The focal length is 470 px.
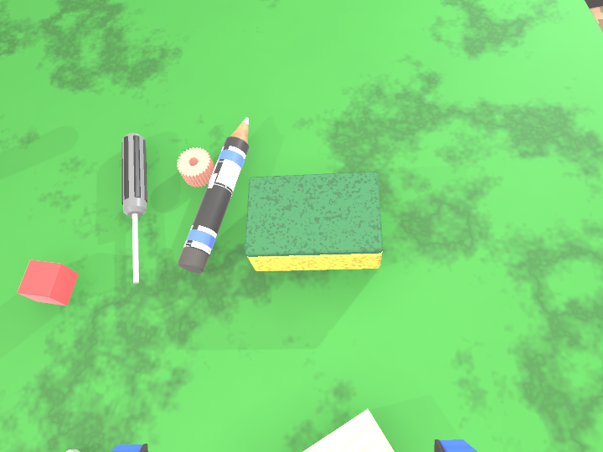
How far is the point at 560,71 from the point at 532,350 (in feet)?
0.728

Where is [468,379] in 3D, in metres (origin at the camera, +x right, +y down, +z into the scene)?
(0.101, 0.093, 0.287)

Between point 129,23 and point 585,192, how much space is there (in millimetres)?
412

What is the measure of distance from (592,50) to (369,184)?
0.228m

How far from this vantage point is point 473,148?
352 mm

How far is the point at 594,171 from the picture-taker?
1.097 ft

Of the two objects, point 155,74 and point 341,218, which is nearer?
point 341,218

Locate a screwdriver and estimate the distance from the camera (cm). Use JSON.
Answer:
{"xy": [134, 187], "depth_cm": 35.0}

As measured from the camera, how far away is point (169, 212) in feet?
1.172

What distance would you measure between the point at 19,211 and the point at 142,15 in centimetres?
21.4

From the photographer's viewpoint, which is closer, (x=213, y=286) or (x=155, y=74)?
(x=213, y=286)

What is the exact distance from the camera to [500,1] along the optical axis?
0.408 m

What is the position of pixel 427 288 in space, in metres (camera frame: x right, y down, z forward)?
(0.083, 0.041, 0.313)

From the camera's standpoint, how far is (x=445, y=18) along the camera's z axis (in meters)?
0.406

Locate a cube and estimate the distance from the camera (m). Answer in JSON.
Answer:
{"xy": [48, 282], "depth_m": 0.317}

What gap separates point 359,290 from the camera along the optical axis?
31.7 cm

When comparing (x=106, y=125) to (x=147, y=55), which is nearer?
(x=106, y=125)

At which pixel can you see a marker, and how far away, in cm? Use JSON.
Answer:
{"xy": [215, 201], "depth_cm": 33.6}

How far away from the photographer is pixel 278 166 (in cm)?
36.3

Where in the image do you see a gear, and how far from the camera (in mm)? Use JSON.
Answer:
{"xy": [196, 166], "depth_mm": 351}

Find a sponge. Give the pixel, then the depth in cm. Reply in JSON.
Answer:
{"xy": [314, 222], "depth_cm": 30.2}

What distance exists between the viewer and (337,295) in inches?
12.49
